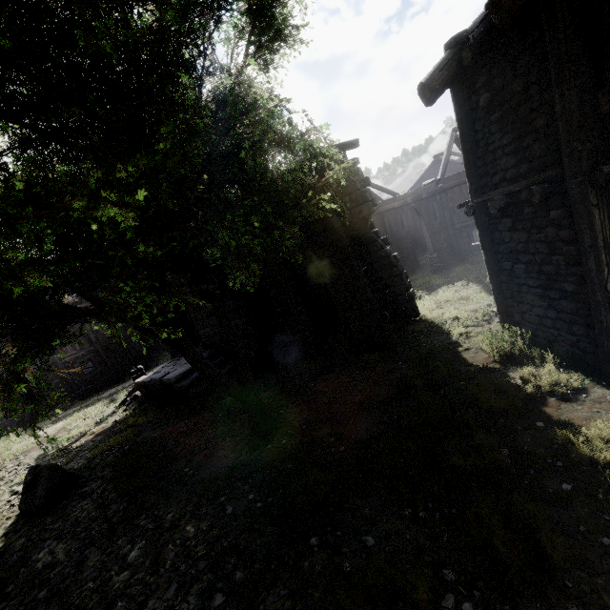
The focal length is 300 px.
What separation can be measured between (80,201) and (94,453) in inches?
369

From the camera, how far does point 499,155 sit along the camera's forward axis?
250 inches

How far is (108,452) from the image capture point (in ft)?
30.7

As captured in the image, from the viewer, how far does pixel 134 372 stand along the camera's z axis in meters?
15.3

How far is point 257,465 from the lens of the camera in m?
6.41

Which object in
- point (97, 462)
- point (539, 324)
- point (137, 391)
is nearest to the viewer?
point (539, 324)

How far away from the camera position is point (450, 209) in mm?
20172

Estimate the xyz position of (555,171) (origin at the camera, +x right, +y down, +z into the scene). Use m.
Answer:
(4.23, -2.26, 5.15)

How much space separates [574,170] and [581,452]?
4214 millimetres

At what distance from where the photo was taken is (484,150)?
22.0ft

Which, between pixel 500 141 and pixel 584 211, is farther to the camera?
pixel 500 141

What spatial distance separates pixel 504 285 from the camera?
24.7 feet

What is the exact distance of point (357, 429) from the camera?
6547mm

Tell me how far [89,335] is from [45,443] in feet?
38.9

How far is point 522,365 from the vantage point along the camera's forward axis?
6.76 metres

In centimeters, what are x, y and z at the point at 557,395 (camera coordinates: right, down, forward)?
(462, 165, 559)

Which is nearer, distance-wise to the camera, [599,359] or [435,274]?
[599,359]

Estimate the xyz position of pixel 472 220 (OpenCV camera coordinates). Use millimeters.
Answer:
(10729, -5410, 19562)

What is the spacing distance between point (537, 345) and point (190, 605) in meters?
8.08

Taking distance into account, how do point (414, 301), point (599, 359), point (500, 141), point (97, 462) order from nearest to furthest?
point (599, 359) → point (500, 141) → point (97, 462) → point (414, 301)

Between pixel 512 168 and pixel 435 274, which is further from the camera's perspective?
pixel 435 274

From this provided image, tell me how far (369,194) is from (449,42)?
3686 mm

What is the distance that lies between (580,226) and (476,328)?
5.37 metres
